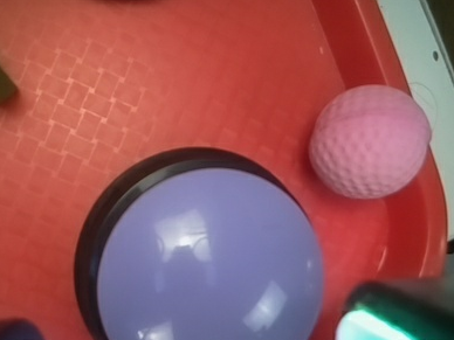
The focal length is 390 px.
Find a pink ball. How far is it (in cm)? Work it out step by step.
Location: (372, 141)
Endpoints: (351, 198), (389, 86)
Size in the image = sqrt((389 - 351)^2 + (198 - 86)^2) = 118 px
Real size: about 4.1 cm
Depth = focal length * real size / size in the image = 390 * 4.1 / 118 = 13.6 cm
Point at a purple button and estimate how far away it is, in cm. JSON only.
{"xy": [207, 282], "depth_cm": 11.0}
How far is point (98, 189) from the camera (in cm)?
14.3
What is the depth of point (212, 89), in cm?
15.2
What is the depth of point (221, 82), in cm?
15.3
